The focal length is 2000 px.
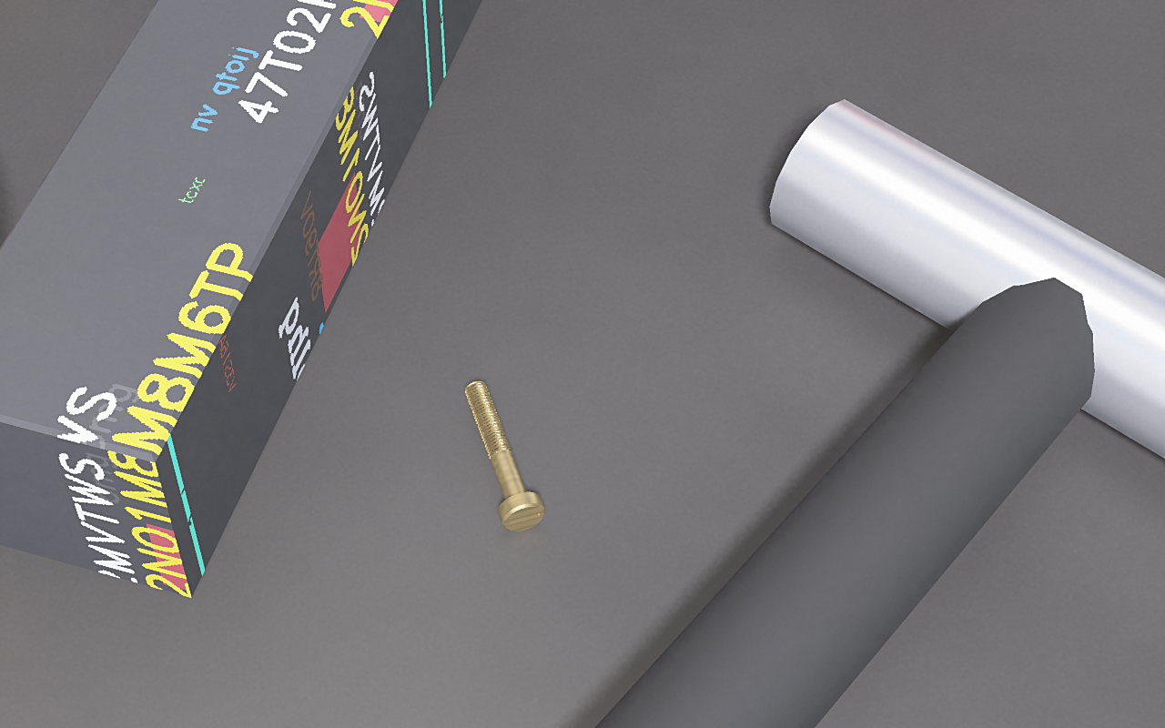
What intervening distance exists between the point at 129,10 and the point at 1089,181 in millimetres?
197

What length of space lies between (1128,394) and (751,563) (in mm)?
74

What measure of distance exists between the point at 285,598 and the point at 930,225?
0.419 feet

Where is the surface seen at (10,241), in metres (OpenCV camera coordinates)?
(-0.092, -0.020, 0.322)

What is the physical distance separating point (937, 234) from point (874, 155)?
0.76 inches

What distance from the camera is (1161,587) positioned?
33.3cm

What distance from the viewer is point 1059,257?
34.1cm

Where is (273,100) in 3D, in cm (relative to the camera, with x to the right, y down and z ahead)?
(-5.3, -4.5, 34.2)

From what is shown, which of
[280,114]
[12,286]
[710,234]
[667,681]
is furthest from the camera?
[710,234]

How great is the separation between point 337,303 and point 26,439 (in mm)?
78

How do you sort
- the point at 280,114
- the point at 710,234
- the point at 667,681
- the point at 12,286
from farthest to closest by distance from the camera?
the point at 710,234, the point at 280,114, the point at 12,286, the point at 667,681

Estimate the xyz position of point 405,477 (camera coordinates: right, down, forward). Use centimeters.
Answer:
(-3.0, 1.9, 34.4)

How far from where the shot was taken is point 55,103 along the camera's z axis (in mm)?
397

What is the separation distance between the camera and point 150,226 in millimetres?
324

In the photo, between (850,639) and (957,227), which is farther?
(957,227)

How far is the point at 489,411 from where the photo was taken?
13.62 inches

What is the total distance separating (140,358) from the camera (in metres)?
0.308

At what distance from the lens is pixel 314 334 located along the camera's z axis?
14.11 inches

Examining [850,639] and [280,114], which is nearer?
[850,639]

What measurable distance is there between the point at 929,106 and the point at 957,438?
0.103 meters

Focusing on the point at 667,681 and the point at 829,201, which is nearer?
the point at 667,681

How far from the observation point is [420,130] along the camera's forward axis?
0.394 m

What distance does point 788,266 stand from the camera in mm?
374
